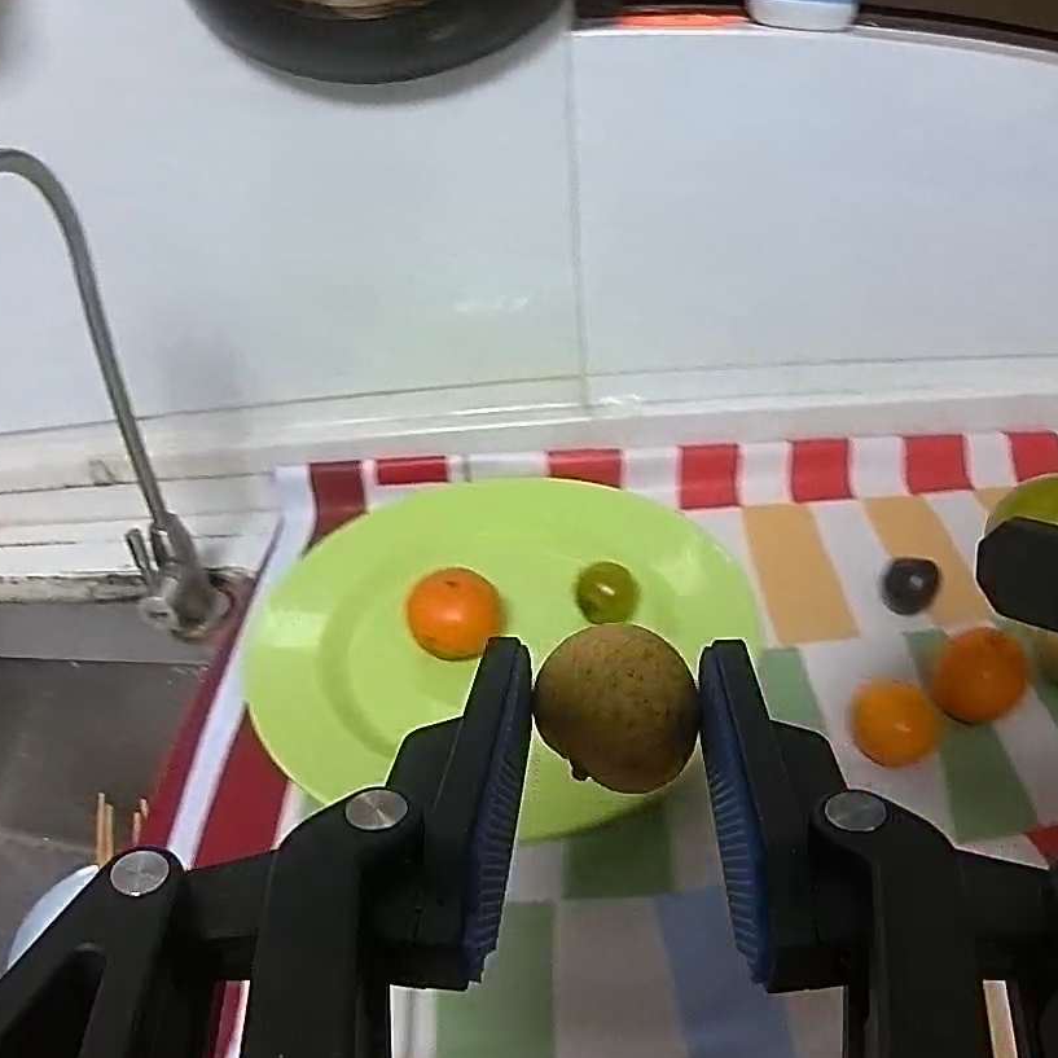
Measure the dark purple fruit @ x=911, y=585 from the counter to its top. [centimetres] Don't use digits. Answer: two centimetres
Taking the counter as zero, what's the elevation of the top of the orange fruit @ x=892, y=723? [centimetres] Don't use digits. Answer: three centimetres
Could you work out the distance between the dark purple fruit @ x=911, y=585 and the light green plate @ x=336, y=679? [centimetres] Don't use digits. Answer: twenty-six centimetres
